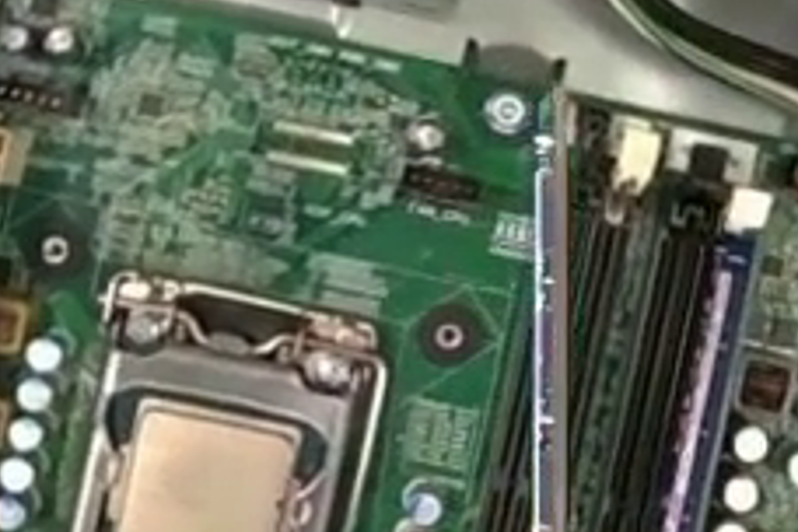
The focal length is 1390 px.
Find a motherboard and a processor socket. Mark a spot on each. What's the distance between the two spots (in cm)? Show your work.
Motherboard: at (47, 397), depth: about 25.0 cm
Processor socket: at (229, 460), depth: about 25.2 cm
Offset in the image plane: about 3.5 cm
Depth offset = 25.2 - 25.0 = 0.2 cm
Total distance = sqrt(offset in the image plane^2 + depth offset^2) = sqrt(3.5^2 + 0.2^2) = 3.5 cm
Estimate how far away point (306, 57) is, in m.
0.261
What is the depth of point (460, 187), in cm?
25.3
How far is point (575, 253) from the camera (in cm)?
25.4
